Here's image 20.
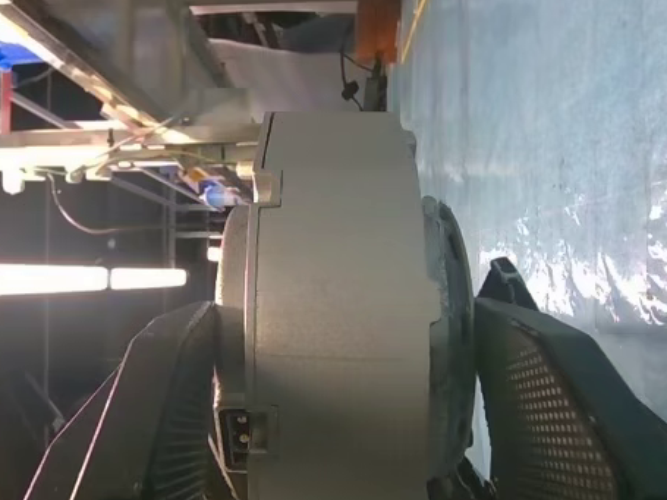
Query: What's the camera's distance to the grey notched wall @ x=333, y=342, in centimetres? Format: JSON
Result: {"value_cm": 8.7}
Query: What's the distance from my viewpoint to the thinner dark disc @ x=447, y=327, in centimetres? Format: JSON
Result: {"value_cm": 9.1}
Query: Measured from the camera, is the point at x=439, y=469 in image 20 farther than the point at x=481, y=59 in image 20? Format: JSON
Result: {"value": false}
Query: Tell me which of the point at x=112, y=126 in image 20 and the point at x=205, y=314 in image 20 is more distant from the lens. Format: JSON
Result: {"value": "point at x=112, y=126 in image 20"}
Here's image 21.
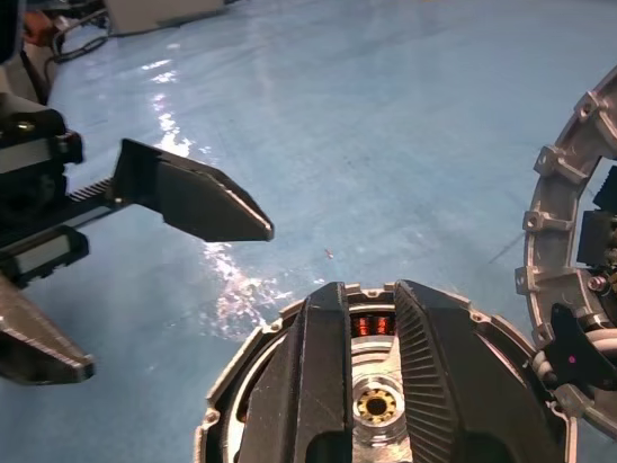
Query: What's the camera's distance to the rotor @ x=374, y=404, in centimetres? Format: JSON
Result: {"value_cm": 11.4}
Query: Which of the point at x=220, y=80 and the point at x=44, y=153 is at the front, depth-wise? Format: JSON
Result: {"value": "point at x=44, y=153"}
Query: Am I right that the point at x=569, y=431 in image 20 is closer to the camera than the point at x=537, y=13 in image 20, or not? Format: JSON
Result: {"value": true}
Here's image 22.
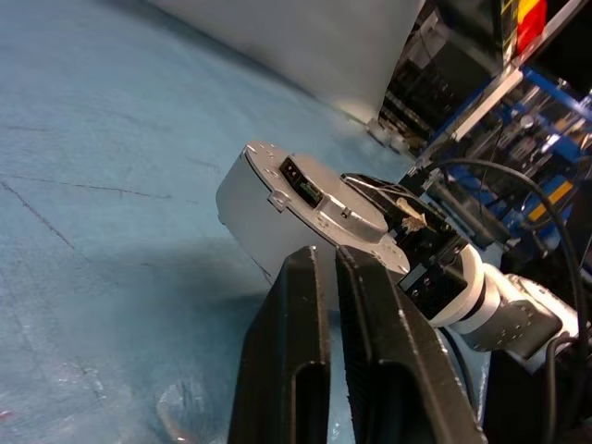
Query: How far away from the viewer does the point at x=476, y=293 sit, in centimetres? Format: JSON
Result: {"value_cm": 23.1}
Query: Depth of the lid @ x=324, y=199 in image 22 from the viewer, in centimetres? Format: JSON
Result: {"value_cm": 14.3}
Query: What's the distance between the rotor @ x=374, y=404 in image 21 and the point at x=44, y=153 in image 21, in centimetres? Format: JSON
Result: {"value_cm": 13.4}
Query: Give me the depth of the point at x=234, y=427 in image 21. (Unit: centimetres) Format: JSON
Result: {"value_cm": 11.8}
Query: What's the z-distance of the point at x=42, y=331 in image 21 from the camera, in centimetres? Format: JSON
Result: {"value_cm": 10.5}
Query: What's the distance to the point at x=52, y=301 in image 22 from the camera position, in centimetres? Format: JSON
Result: {"value_cm": 14.2}
